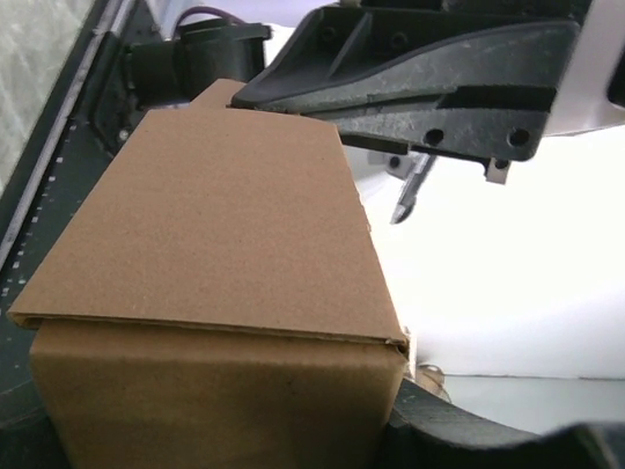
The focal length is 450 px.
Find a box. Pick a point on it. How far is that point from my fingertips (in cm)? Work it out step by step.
Where the fingertips would meet: at (235, 334), depth ≈ 14.9 cm
Box: at (220, 359), depth ≈ 6.4 cm
Forward = object depth − fingertip depth = 6.4 − 14.9 = -8.5 cm
Right of the fingertips ≈ 0.1 cm
Down from the fingertips ≈ -0.7 cm
Total distance = √(forward² + right² + down²) = √((-8.5)² + 0.1² + (-0.7)²) = 8.5 cm
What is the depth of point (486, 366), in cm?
211.2
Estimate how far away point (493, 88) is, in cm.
16.8
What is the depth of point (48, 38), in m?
0.372
